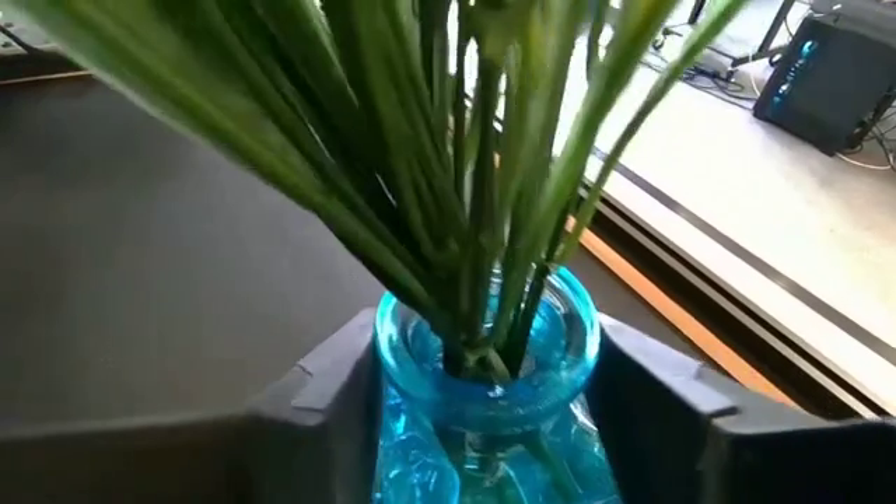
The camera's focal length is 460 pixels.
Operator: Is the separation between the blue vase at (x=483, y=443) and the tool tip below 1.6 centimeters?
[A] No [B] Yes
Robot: [A] No
